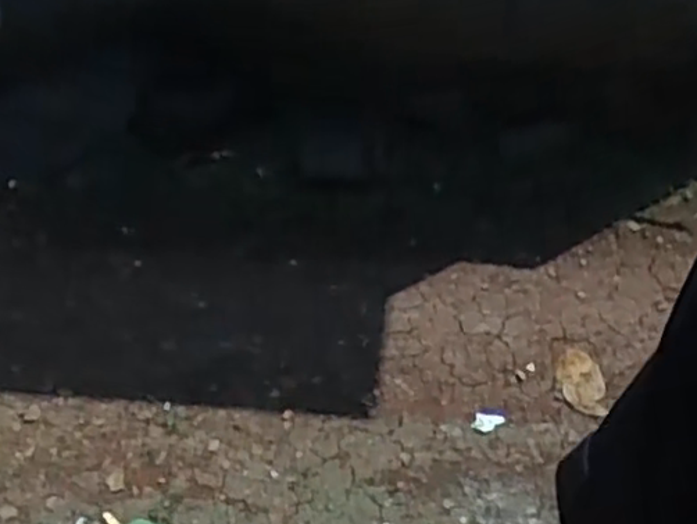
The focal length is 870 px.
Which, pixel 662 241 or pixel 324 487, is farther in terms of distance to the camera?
pixel 662 241

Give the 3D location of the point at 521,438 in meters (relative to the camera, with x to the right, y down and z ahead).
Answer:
(0.375, 0.385, 1.951)

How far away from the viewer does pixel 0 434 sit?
192.2 cm

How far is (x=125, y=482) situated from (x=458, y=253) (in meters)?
1.303

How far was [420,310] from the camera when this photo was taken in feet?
7.727

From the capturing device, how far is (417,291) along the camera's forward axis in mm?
2444

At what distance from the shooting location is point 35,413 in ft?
6.549

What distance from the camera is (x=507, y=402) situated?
2074 mm

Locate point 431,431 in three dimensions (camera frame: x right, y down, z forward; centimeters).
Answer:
(18.3, 37.9, 197.9)

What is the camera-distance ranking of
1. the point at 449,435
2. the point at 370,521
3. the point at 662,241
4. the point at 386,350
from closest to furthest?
1. the point at 370,521
2. the point at 449,435
3. the point at 386,350
4. the point at 662,241

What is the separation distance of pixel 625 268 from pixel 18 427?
1.687m

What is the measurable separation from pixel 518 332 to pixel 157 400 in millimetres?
927

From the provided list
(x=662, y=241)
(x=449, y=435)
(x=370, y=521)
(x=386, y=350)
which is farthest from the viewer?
(x=662, y=241)

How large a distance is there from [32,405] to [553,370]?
124.7cm

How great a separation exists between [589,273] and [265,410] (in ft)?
3.440

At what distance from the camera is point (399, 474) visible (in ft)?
6.109

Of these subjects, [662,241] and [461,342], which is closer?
[461,342]

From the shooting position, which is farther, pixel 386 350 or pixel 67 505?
pixel 386 350

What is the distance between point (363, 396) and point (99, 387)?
2.169 ft

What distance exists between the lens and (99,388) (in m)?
2.149

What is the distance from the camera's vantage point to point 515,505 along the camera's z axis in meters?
1.785

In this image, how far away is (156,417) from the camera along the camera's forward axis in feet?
6.561

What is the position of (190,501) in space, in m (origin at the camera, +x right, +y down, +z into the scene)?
(-0.323, 0.490, 1.778)
